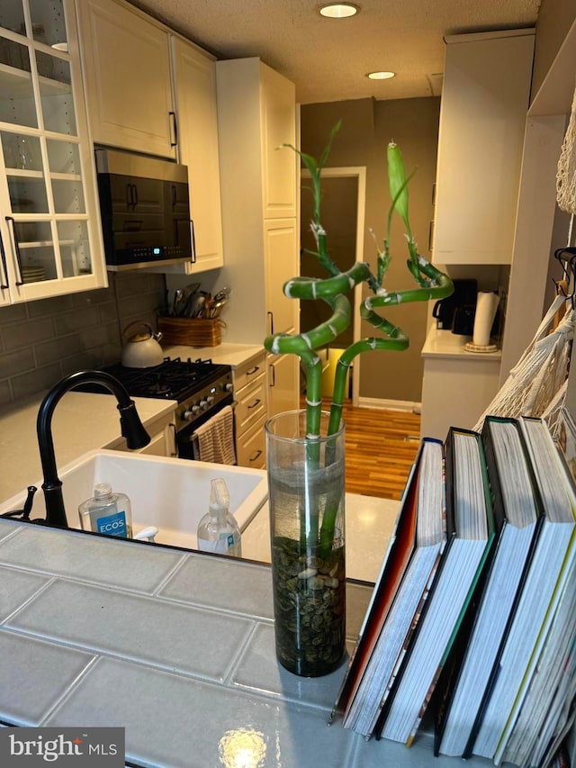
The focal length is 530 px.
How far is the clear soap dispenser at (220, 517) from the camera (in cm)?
100.6
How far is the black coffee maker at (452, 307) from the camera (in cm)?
340.4
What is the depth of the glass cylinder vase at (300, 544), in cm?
57.1
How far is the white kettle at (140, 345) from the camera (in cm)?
268.2
